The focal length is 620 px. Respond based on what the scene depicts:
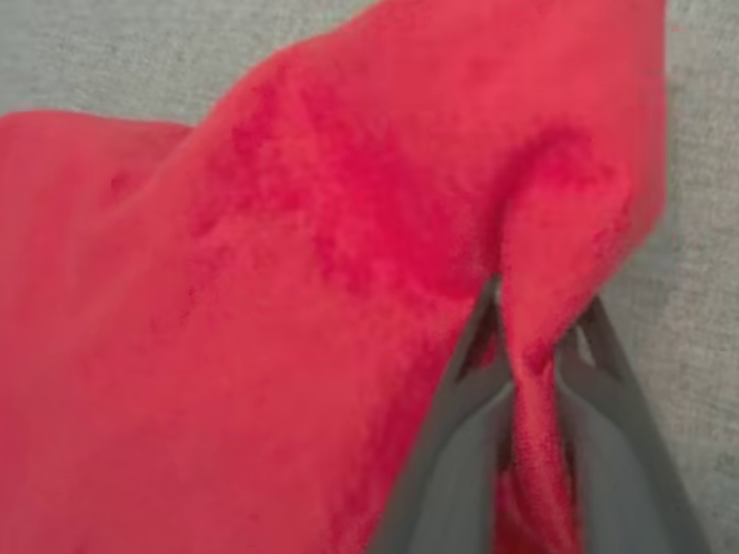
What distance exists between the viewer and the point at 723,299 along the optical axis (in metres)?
0.113

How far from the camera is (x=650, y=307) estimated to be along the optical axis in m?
0.120

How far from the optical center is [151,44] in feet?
0.664

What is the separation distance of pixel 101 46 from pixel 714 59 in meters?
0.185

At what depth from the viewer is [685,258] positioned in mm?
118

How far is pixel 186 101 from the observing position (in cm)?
19.0

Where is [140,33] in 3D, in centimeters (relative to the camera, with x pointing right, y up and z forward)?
(-7.0, 7.6, 20.6)

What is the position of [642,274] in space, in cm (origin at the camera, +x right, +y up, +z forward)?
(5.7, 0.0, 12.1)

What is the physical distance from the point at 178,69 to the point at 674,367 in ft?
0.535

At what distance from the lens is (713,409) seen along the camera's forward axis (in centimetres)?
11.0

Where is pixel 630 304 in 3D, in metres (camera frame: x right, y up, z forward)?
(0.054, -0.006, 0.122)

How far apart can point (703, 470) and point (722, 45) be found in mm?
93

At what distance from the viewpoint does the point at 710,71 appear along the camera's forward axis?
4.86 inches

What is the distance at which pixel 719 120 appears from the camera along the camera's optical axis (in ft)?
0.395

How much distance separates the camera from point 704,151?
12.1 cm
